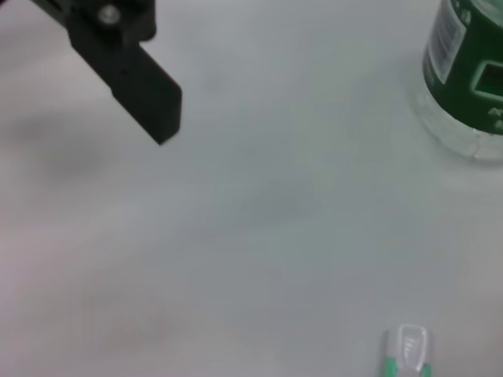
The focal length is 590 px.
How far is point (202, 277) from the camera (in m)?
0.216
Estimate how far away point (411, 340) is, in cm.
20.1
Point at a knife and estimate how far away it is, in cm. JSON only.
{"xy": [407, 355], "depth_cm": 19.6}
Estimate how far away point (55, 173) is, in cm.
23.4
